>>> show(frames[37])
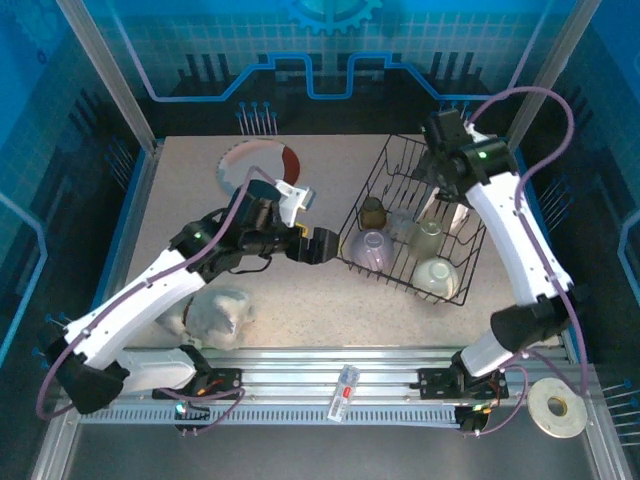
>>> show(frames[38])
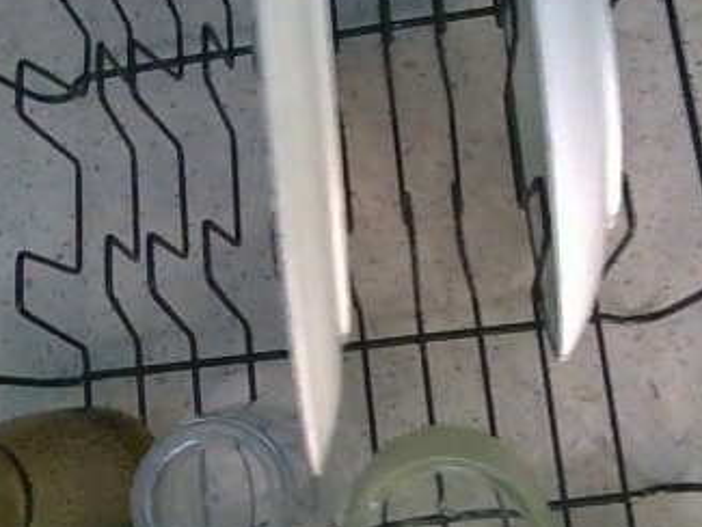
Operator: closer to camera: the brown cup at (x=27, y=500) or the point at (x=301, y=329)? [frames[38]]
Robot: The point at (x=301, y=329)
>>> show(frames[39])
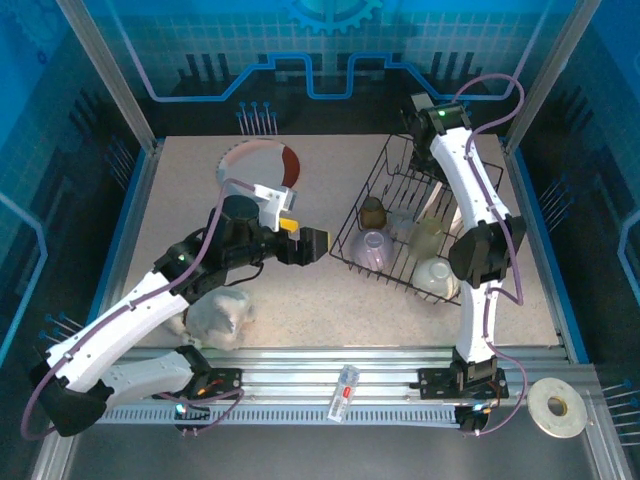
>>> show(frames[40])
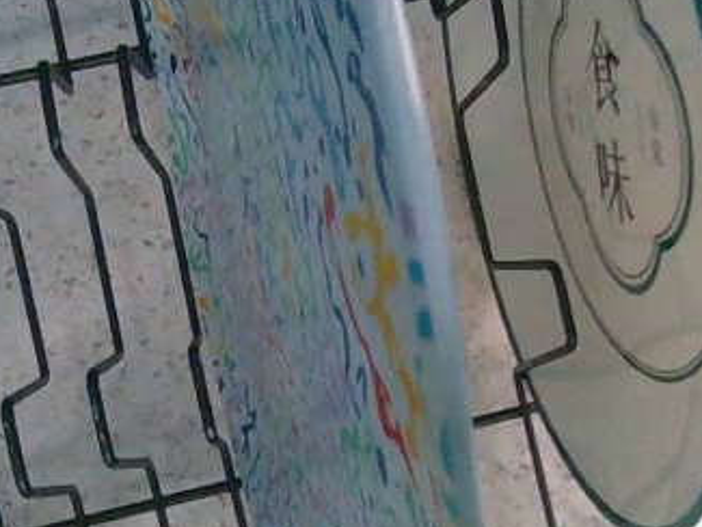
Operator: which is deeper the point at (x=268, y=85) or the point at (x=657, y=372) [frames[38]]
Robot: The point at (x=657, y=372)
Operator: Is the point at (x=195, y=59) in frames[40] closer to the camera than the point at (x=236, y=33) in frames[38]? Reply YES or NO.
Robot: YES
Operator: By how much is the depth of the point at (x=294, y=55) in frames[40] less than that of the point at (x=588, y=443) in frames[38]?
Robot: 253 mm
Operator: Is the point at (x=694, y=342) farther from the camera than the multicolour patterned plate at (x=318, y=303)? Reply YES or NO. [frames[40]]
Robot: YES
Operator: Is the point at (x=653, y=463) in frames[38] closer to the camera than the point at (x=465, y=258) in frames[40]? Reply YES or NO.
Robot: NO
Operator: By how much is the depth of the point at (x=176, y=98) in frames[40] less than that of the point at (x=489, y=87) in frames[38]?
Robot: 128 mm
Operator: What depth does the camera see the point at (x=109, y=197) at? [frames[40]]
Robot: About 302 mm
